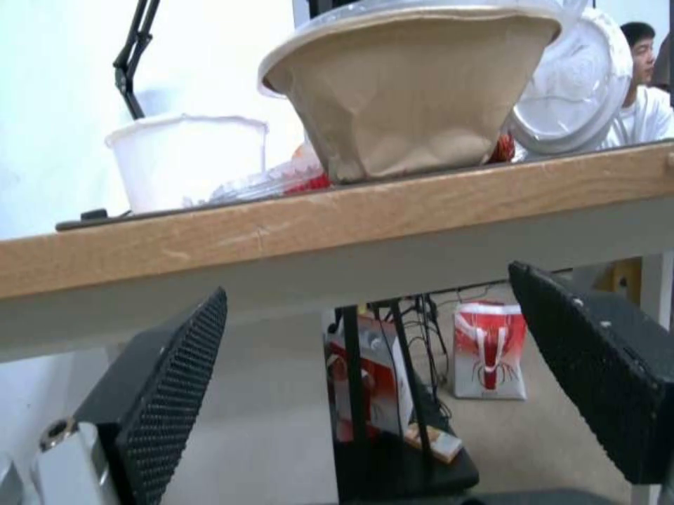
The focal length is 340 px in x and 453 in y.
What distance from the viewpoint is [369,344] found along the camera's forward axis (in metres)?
1.10

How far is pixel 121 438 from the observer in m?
0.07

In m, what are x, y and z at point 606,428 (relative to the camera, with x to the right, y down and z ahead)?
(0.065, 0.031, 0.082)

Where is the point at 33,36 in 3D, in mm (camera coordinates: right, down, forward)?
(-666, -359, 731)

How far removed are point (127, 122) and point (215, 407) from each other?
0.55 meters

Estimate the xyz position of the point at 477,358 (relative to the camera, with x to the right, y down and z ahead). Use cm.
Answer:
(59.8, 33.1, 147.9)

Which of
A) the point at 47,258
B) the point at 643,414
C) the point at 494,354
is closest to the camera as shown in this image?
the point at 643,414

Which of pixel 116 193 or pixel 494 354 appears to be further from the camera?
pixel 494 354

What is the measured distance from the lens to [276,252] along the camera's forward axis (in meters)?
0.17

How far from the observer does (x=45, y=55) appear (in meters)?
0.74

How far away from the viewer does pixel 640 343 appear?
78mm

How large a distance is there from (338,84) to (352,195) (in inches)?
2.31

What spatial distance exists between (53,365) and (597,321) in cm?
106.1

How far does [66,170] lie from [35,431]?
0.48 meters

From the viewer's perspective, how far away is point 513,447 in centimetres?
122.4

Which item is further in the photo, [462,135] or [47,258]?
[462,135]

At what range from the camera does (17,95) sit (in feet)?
2.43

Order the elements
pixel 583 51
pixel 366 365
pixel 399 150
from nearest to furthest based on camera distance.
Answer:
pixel 399 150 → pixel 583 51 → pixel 366 365

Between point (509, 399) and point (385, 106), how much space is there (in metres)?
1.56

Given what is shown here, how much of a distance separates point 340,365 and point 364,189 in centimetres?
101.3

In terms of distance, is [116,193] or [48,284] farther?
[116,193]

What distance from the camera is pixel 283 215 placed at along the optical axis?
0.17m

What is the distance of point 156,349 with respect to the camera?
3.42 inches
